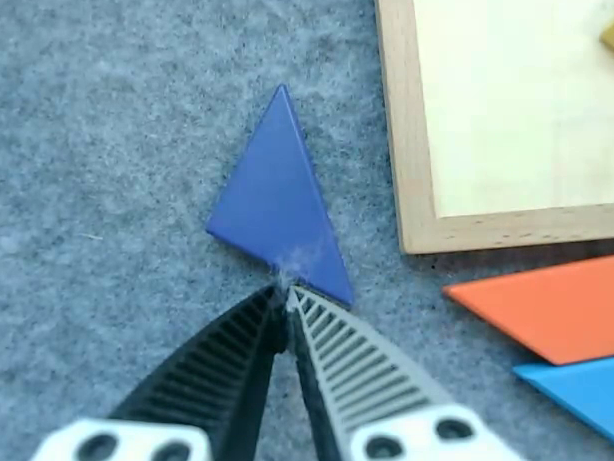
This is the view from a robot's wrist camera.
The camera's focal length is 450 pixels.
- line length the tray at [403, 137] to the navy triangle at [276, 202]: 39 mm
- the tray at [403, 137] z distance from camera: 123 mm
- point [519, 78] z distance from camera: 125 mm
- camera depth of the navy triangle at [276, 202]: 122 mm
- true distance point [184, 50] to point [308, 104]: 41 mm
